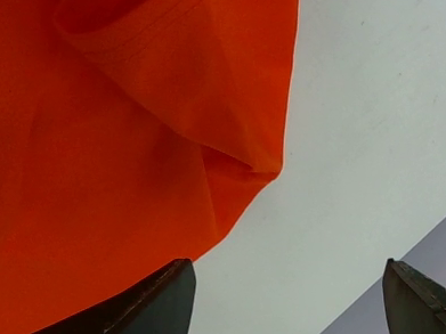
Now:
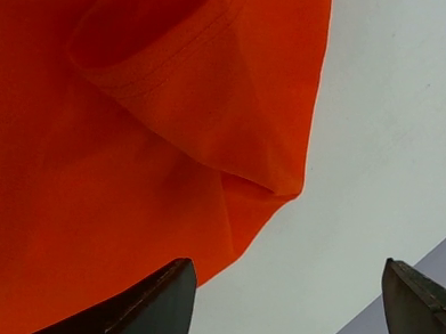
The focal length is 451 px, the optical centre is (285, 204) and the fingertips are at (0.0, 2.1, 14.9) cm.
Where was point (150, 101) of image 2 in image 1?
[131, 68]
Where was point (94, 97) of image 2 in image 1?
[80, 65]
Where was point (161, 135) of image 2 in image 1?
[142, 104]
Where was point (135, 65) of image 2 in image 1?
[115, 31]
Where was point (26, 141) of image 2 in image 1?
[18, 104]
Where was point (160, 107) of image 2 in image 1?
[140, 75]
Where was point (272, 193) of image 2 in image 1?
[250, 169]
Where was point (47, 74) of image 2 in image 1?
[37, 41]
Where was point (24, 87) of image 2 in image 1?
[16, 51]
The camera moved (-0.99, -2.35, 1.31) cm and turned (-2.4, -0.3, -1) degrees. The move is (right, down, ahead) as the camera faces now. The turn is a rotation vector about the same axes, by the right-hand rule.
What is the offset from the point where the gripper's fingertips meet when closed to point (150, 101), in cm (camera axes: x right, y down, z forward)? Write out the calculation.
Same point in image 1: (131, 68)
Lens distortion: small
With the camera's turn undone = (131, 68) rotated by (2.4, 0.3, 1) degrees = (134, 45)
Disparity in y = 45 - 101 = -56 px
Pixels from centre = 45 - 204 = -159 px
Depth = (focal length * move down - pixels from centre * move ahead) / disparity = (451 * (-2.35) - (-159) * 1.31) / (-56) = (-1059.85 - (-208.29)) / (-56) = -851.56 / (-56) = 15.2 cm
Right of the camera = (x - centre x) * depth / focal length = (150 - 285) * 15.2 / 451 = -4.5 cm
Down from the camera = (y - centre y) * depth / focal length = (101 - 204) * 15.2 / 451 = -3.5 cm
Offset = (right, down, depth) - fingertips = (-4.5, -3.5, 15.2) - (0.0, 2.1, 14.9) = (-4.5, -5.6, 0.3) cm
Between the fingers? no
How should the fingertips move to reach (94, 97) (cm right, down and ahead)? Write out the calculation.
Same point in image 1: (80, 65)
Lens distortion: small
With the camera's turn undone = (80, 65) rotated by (2.4, 0.3, 1) degrees = (83, 41)
Disparity in y = 41 - 97 = -56 px
Pixels from centre = 41 - 204 = -163 px
Depth = (focal length * move down - pixels from centre * move ahead) / disparity = (451 * (-2.35) - (-163) * 1.31) / (-56) = (-1059.85 - (-213.53)) / (-56) = -846.32 / (-56) = 15.1 cm
Right of the camera = (x - centre x) * depth / focal length = (94 - 285) * 15.1 / 451 = -6.4 cm
Down from the camera = (y - centre y) * depth / focal length = (97 - 204) * 15.1 / 451 = -3.6 cm
Offset = (right, down, depth) - fingertips = (-6.4, -3.6, 15.1) - (0.0, 2.1, 14.9) = (-6.4, -5.7, 0.2) cm
Between the fingers? no
